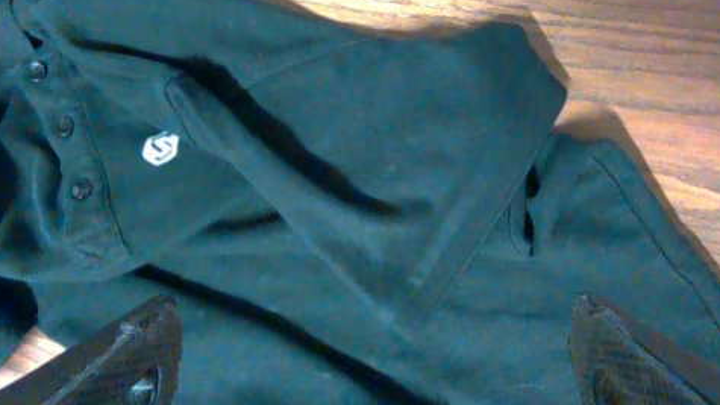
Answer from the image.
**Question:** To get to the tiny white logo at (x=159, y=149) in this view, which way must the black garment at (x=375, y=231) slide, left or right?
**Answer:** left

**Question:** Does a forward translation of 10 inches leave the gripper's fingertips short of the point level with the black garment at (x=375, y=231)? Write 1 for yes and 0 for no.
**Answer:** 0

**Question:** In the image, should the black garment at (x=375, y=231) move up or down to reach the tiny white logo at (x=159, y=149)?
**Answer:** up

